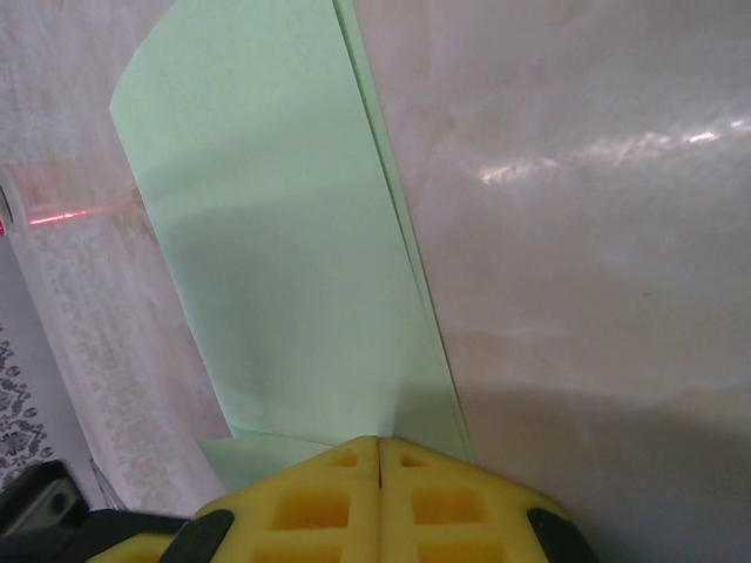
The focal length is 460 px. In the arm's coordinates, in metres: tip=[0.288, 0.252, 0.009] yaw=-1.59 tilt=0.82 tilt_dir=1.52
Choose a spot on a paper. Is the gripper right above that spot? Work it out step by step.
Paper: pixel (241, 117)
Spot straight below the gripper: (384, 456)
Error right in the image: about -0.041 m
Error up in the image: about 0.063 m
Image right, in the arm's axes = (cos(yaw), sin(yaw)) = (cos(-1.59), sin(-1.59)) = (-0.019, -1.000)
Image up, in the arm's axes = (-sin(yaw), cos(yaw)) = (1.000, -0.019)
Move = error right * image right + error up * image up = -0.041 * (-0.019, -1.000) + 0.063 * (1.000, -0.019) = (0.064, 0.040) m
Target = tip + move = (0.288, 0.252) + (0.064, 0.040) = (0.352, 0.292) m
Distance to move = sqrt(0.064^2 + 0.040^2) = 0.075 m
Lined up (within 0.02 m)? 0.075 >= 0.02, so no
